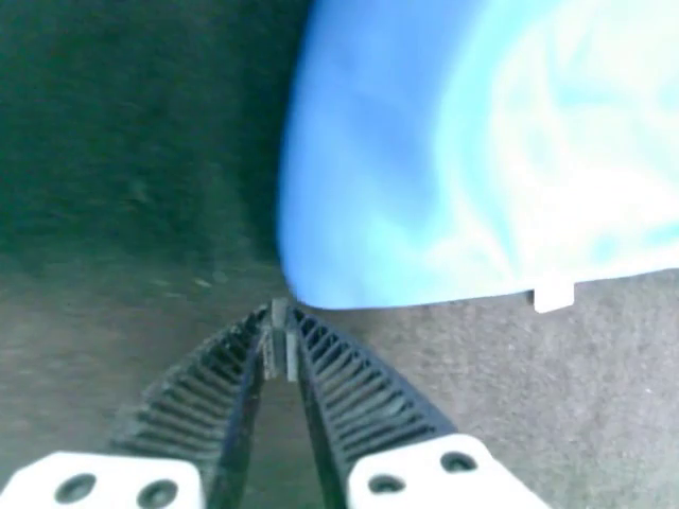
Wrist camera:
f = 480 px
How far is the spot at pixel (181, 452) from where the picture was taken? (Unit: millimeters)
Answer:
around 81mm
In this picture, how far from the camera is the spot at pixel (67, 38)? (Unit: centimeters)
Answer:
around 13.4cm
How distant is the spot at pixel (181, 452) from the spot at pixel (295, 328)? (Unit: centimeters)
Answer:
around 4.4cm
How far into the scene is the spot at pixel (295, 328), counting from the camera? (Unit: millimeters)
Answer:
around 118mm
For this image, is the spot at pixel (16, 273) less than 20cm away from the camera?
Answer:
yes
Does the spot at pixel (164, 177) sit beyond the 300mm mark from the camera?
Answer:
no
